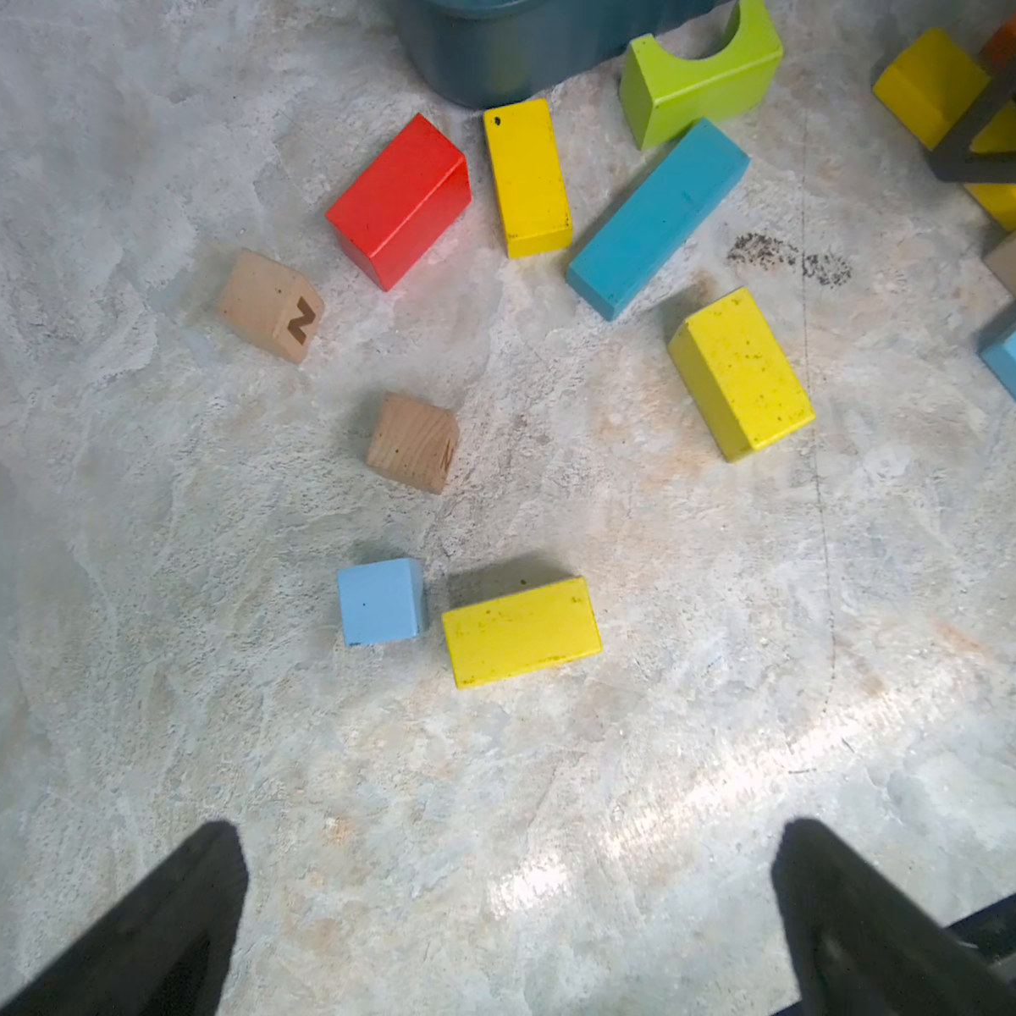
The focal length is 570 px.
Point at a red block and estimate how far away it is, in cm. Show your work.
Pixel: (408, 196)
Edges: (351, 258), (454, 147)
Size in the image = √((454 - 351)² + (258 - 147)²) = 151 px
Physical size ≈ 6.1 cm
Distance from the camera = focal length × physical size / size in the image = 570 × 6.1 / 151 = 23.0 cm
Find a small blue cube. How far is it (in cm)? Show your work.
Pixel: (379, 590)
Edges: (340, 608), (424, 596)
Size in the image = √((424 - 340)² + (608 - 596)²) = 85 px
Physical size ≈ 3.3 cm
Distance from the camera = focal length × physical size / size in the image = 570 × 3.3 / 85 = 22.1 cm
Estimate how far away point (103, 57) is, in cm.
27.9
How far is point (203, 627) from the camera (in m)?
0.25
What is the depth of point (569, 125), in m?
0.27
